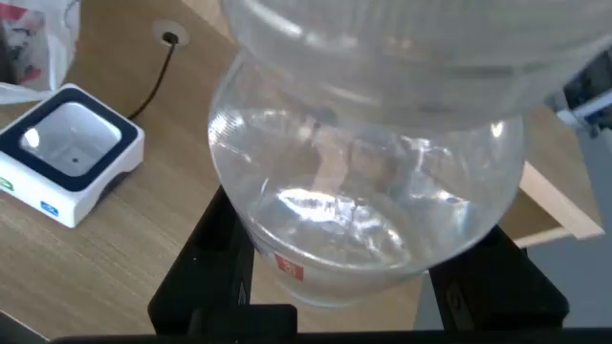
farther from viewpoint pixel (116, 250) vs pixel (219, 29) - pixel (219, 29)
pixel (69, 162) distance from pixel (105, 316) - 6.2in
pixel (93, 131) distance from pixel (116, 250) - 5.1in
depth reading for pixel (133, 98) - 16.8in
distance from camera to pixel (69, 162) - 11.7in
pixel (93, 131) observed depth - 12.5in
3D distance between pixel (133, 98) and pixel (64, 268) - 9.1in
